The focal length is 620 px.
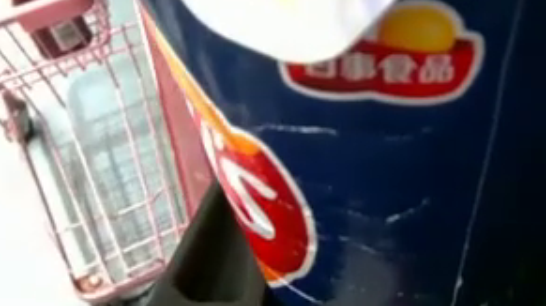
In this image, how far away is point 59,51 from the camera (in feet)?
2.379

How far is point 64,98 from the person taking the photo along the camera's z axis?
4.864ft

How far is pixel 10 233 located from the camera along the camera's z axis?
52.34 inches

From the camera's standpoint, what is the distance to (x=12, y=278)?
1275 millimetres

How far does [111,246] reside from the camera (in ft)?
4.082

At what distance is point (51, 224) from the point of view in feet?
4.008
